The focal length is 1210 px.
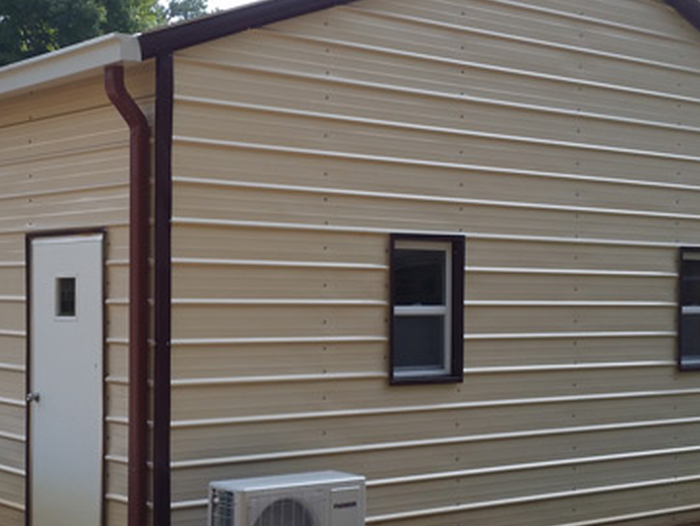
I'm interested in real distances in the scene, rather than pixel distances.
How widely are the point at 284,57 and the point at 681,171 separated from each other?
384cm

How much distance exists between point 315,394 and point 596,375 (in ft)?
8.47

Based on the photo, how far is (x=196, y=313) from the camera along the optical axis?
21.5 ft

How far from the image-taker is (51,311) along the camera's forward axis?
7.25m

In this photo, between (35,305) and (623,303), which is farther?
(623,303)

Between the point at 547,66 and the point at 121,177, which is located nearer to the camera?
the point at 121,177

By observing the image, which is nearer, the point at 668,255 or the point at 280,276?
the point at 280,276

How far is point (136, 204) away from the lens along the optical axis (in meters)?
6.42

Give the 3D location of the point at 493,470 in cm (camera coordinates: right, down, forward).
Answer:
(95, 138, 811)

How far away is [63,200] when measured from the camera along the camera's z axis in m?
7.24

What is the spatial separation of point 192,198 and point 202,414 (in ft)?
3.88

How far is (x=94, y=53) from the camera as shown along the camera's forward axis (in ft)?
20.9

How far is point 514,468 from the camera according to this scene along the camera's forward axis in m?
8.25

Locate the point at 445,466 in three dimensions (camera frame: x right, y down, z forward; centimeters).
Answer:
(61, 131, 781)

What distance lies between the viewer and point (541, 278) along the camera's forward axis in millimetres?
8473

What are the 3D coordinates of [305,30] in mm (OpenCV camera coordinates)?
(-269, -1370, 7208)

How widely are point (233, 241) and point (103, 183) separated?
0.85 m

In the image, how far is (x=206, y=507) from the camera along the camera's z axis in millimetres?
6540

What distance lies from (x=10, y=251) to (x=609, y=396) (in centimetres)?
435

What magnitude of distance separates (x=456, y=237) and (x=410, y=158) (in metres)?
0.63

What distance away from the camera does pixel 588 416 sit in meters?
8.73
